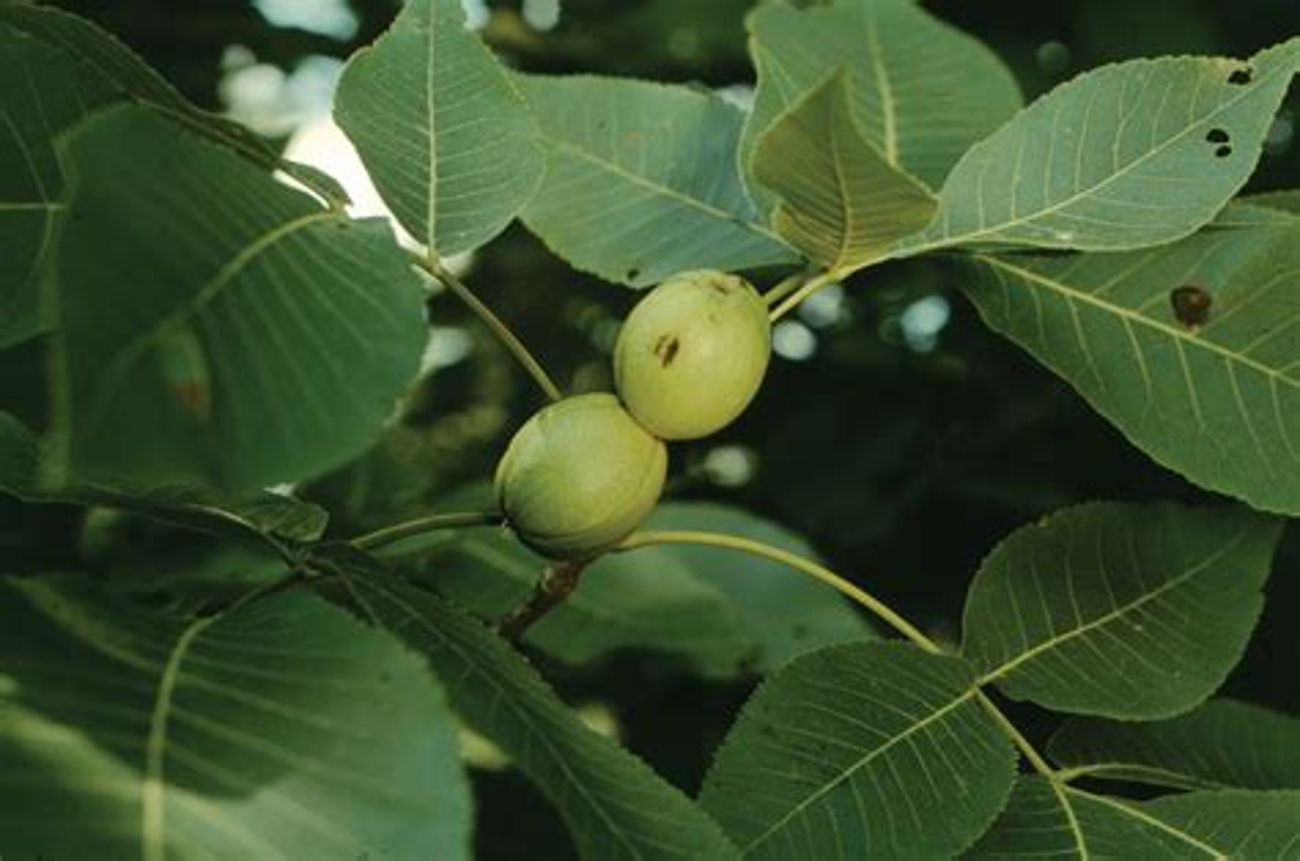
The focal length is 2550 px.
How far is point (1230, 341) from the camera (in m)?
0.497
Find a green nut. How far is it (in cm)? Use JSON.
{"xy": [580, 478], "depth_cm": 45.4}
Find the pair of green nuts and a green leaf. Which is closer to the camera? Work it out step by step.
Pair of green nuts: at (629, 429), depth ≈ 46.1 cm
Green leaf: at (659, 596), depth ≈ 63.1 cm
Comparison: 46.1 < 63.1
Answer: pair of green nuts
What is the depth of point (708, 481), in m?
0.781
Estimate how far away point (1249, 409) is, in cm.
49.4
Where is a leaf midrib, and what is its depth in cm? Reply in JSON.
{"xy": [1112, 612], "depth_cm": 50.2}
